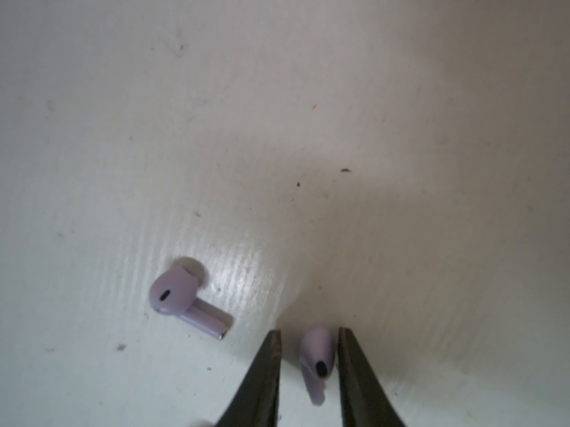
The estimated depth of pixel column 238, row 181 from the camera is 9 cm.
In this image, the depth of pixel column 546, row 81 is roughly 7 cm.
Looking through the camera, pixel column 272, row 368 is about 8 cm away.
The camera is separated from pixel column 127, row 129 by 9 cm.
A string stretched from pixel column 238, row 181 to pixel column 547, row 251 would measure 12 cm.
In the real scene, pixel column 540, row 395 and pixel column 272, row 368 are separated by 11 cm, point to point.
